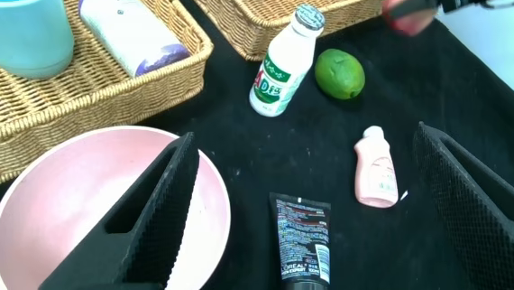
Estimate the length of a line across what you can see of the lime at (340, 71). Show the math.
True span ≈ 6.3 cm
Edge pixels: (329, 95), (349, 54)
Span in pixels = √((349 - 329)² + (95 - 54)²) = 46 px
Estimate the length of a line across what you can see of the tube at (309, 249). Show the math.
True span ≈ 5.0 cm
Edge pixels: (279, 249), (328, 249)
Span in pixels = 328 - 279 = 49 px
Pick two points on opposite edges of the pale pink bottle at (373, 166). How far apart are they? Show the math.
True span ≈ 4.6 cm
Edge pixels: (357, 167), (393, 166)
Span in pixels = √((393 - 357)² + (167 - 166)²) = 36 px
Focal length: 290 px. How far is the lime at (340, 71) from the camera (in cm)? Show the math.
Depth = focal length × true span / span in pixels = 290 × 6.3 / 46 = 39.7 cm
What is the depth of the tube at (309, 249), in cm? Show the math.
Depth = focal length × true span / span in pixels = 290 × 5.0 / 49 = 29.6 cm
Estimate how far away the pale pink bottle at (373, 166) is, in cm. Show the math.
Depth = focal length × true span / span in pixels = 290 × 4.6 / 36 = 37.1 cm
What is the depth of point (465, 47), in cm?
68.4
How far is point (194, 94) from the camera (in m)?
0.35
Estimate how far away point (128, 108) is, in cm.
28.7
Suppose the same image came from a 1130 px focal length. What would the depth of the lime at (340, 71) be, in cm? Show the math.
Depth = focal length × true span / span in pixels = 1130 × 6.3 / 46 = 154.8 cm
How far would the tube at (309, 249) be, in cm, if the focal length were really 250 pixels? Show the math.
Depth = focal length × true span / span in pixels = 250 × 5.0 / 49 = 25.5 cm
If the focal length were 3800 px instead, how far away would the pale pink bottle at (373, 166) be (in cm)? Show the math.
Depth = focal length × true span / span in pixels = 3800 × 4.6 / 36 = 485.6 cm
